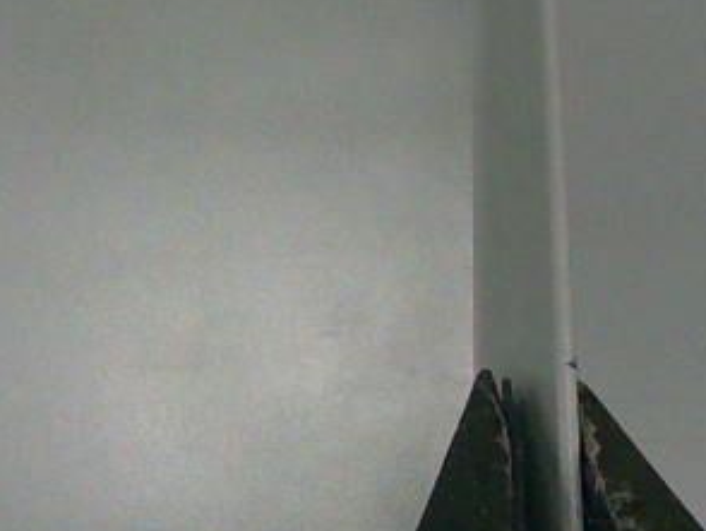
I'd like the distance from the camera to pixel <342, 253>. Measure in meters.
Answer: It's 0.111 m away.
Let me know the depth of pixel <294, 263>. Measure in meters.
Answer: 0.111 m.
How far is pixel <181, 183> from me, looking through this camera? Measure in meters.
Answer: It's roughly 0.116 m from the lens.
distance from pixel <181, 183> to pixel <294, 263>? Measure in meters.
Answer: 0.018 m
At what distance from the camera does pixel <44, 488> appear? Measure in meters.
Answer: 0.108 m or so.
